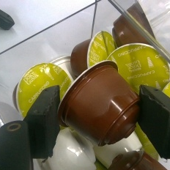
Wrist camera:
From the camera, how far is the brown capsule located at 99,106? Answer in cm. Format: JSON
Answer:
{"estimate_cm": 8.1}
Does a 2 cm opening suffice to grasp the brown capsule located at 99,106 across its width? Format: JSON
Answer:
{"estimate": false}
